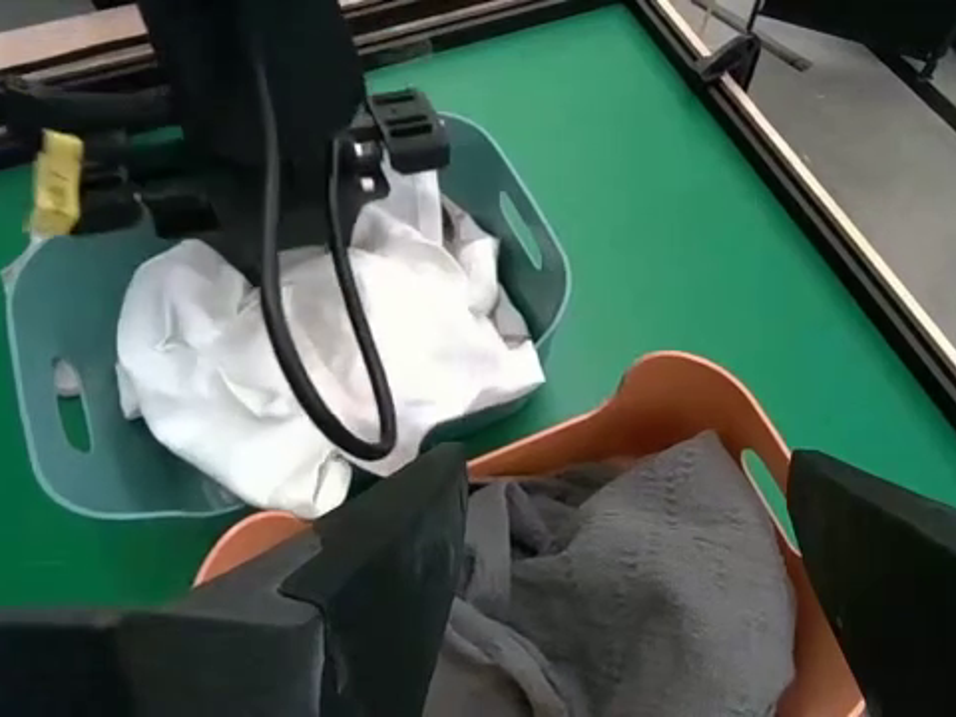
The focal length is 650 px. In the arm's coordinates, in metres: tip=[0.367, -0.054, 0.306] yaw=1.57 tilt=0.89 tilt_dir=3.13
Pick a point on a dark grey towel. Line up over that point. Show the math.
Dark grey towel: at (624, 618)
Spot straight below the gripper: (587, 642)
Gap right in the image ≈ 0.016 m
Gap up in the image ≈ 0.009 m
Image right, in the arm's axes = (cos(yaw), sin(yaw)) = (cos(1.57), sin(1.57)) = (0.001, 1.000)
Image up, in the arm's axes = (-sin(yaw), cos(yaw)) = (-1.000, 0.001)
Move = gap right × image right + gap up × image up = 0.016 × (0.001, 1.000) + 0.009 × (-1.000, 0.001) = (-0.009, 0.016) m
New position = tip + move = (0.367, -0.054) + (-0.009, 0.016) = (0.358, -0.038) m
Distance to move = √((-0.009)² + 0.016²) = 0.018 m
Lined up to begin with (within 0.02 m)? 0.018 < 0.02, so yes
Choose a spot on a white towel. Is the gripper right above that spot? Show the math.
White towel: at (198, 369)
Spot straight below the gripper: (587, 642)
Gap right in the image ≈ -0.203 m
Gap up in the image ≈ 0.128 m
Image right, in the arm's axes = (cos(yaw), sin(yaw)) = (cos(1.57), sin(1.57)) = (0.001, 1.000)
Image up, in the arm's axes = (-sin(yaw), cos(yaw)) = (-1.000, 0.001)
Move = gap right × image right + gap up × image up = -0.203 × (0.001, 1.000) + 0.128 × (-1.000, 0.001) = (-0.128, -0.203) m
New position = tip + move = (0.367, -0.054) + (-0.128, -0.203) = (0.239, -0.257) m
Distance to move = √((-0.128)² + (-0.203)²) = 0.240 m
Lined up (within 0.02 m)? 0.240 ≥ 0.02, so no
